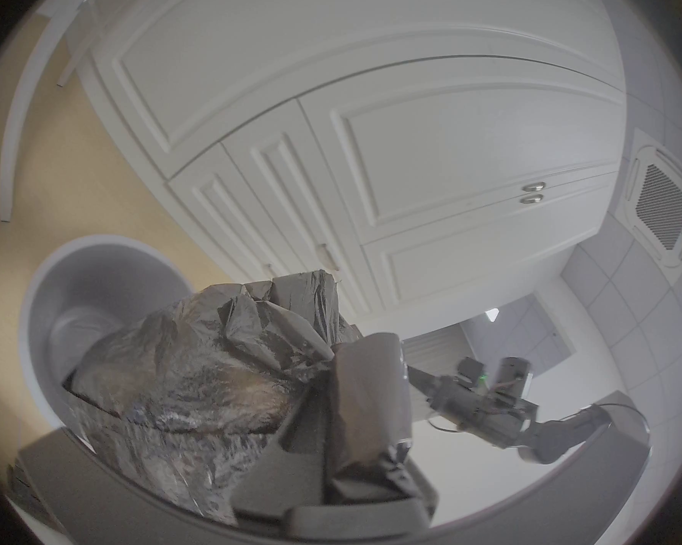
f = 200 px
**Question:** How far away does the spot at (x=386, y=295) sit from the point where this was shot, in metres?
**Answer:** 0.748 metres

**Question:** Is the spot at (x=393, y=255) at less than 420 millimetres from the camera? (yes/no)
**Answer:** No

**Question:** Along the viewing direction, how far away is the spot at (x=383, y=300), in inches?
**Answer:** 30.2 inches

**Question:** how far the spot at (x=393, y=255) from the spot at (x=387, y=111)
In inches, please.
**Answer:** 15.6 inches

